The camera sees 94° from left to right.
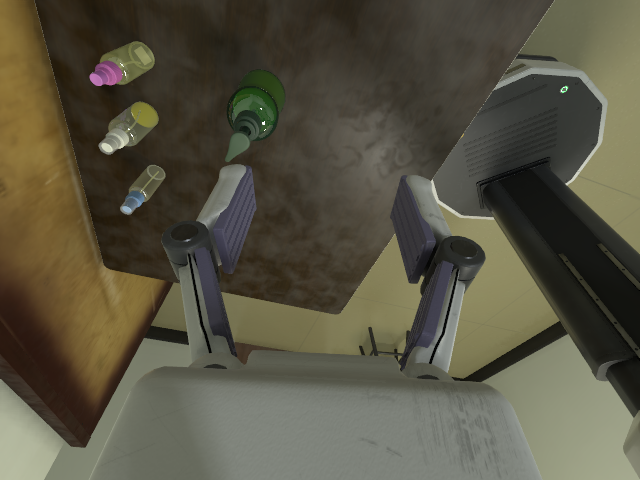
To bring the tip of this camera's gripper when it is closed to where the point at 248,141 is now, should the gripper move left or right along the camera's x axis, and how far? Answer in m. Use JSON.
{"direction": "left", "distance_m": 0.079}

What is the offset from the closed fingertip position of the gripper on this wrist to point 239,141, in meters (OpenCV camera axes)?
(-0.089, -0.090, 0.185)

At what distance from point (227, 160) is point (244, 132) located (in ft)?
0.138

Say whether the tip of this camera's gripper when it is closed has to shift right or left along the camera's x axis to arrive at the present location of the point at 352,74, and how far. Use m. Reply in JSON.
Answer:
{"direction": "right", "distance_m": 0.043}

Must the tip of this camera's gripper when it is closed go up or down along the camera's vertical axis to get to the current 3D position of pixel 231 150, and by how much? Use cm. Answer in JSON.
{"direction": "up", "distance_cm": 8.3}

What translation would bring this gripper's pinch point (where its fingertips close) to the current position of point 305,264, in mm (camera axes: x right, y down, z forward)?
(-36, 73, 553)

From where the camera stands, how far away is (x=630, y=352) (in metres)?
0.601

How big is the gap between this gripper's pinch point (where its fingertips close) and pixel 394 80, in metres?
0.367

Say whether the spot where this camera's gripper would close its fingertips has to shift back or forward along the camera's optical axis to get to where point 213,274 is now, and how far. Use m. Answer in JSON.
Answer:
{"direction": "back", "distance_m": 0.045}

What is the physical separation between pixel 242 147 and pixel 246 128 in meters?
0.030

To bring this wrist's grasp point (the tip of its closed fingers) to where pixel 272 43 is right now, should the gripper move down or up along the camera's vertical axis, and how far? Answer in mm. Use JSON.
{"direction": "up", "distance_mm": 242}

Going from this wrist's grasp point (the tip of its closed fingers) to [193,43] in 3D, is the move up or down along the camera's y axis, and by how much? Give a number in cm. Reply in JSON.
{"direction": "up", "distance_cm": 24.4}

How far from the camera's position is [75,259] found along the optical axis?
61.2cm

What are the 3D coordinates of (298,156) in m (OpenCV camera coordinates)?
(-0.036, -0.141, 0.502)

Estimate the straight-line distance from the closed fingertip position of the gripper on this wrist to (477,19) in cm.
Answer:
39.9

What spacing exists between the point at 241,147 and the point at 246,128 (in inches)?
1.17

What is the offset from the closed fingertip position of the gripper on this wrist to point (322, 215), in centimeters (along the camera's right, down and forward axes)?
(0.3, -3.2, 45.3)

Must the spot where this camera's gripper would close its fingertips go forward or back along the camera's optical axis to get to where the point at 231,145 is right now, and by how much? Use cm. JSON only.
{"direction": "forward", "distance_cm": 18.9}

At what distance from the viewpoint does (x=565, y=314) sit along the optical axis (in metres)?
0.718

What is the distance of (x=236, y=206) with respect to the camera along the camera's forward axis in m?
0.115
